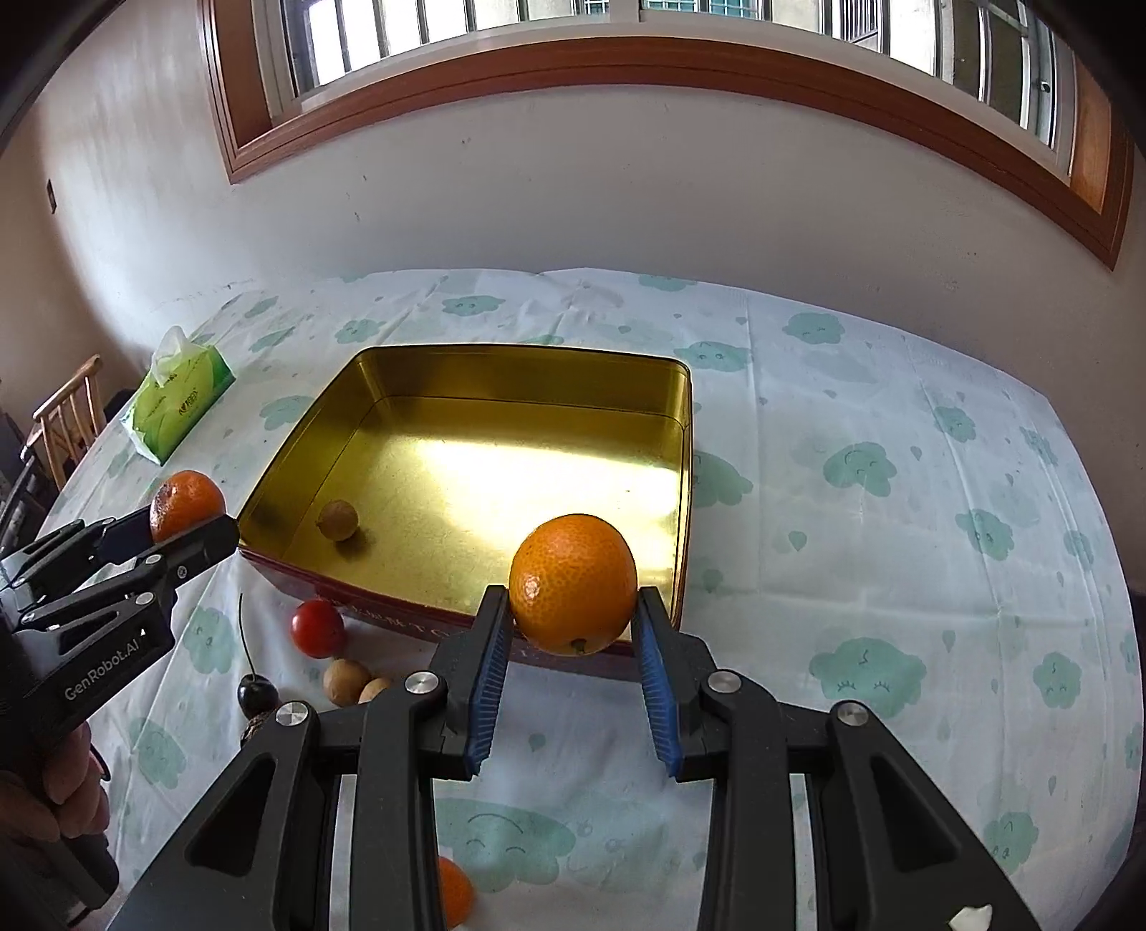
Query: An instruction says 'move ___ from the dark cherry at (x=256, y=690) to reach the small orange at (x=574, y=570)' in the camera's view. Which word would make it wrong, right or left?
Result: Left.
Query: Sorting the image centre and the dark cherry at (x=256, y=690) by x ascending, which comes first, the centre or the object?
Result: The object.
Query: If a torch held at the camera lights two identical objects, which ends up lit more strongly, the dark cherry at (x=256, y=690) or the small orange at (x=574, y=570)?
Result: The small orange.
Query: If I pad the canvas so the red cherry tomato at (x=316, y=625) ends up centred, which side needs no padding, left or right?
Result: Right.
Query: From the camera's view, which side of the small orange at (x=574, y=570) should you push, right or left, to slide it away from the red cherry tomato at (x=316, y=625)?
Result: Left.
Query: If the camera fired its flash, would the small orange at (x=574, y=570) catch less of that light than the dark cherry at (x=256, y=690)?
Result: No.
